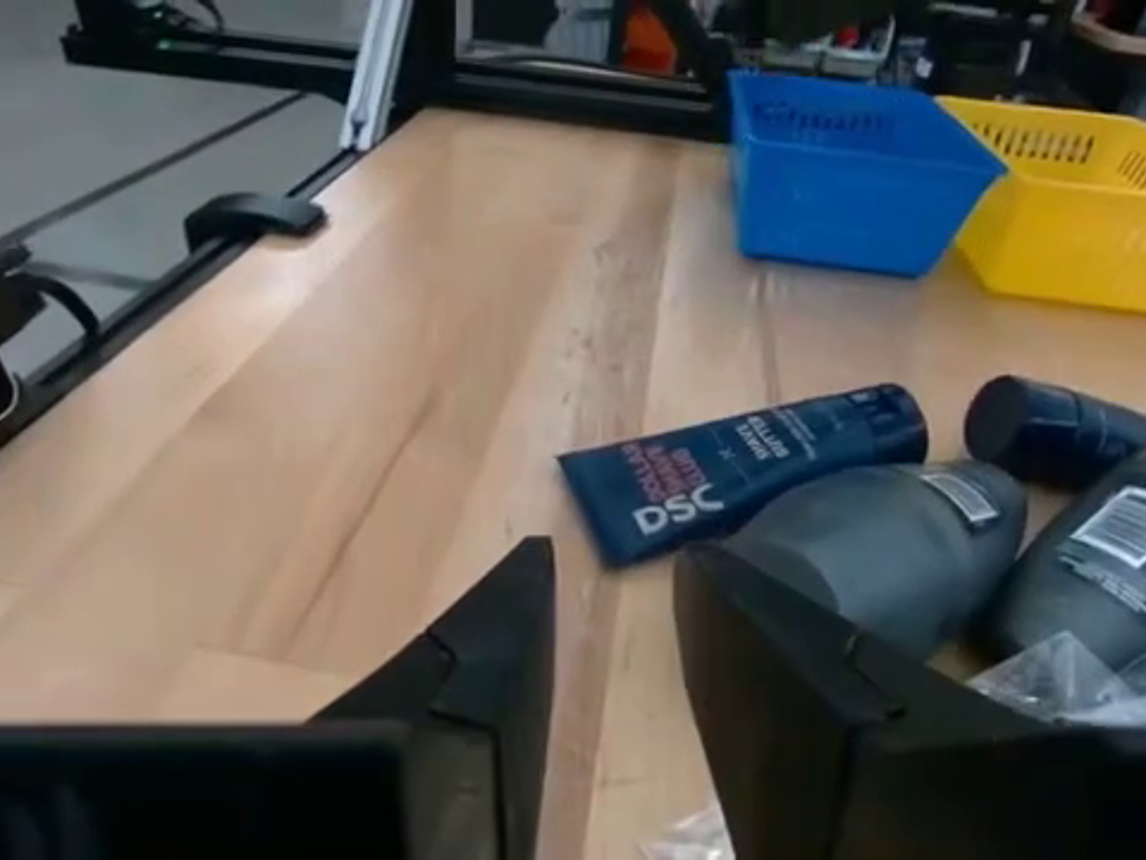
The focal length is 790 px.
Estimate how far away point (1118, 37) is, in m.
1.53
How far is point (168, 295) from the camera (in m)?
0.31
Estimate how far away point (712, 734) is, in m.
0.09
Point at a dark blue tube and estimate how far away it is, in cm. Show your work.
Location: (736, 467)
Endpoints: (581, 513), (924, 435)
Span in pixels = sqrt((924 - 581)**2 + (513 - 435)**2) = 352 px
Real span ~ 10.4 cm
Distance = focal length * real span / span in pixels = 790 * 10.4 / 352 = 23.3 cm
